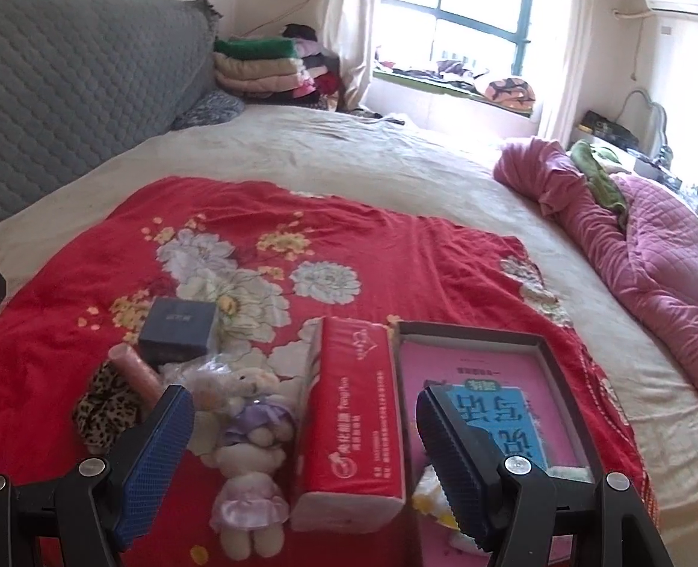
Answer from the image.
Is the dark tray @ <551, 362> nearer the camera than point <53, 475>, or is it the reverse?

Point <53, 475>

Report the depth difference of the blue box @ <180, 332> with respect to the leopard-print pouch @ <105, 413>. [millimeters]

79 mm

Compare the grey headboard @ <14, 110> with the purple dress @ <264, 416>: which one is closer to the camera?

The purple dress

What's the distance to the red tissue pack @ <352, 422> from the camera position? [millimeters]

261 mm

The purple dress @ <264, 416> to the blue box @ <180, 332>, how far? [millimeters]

122 mm

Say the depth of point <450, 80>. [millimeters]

2781 mm

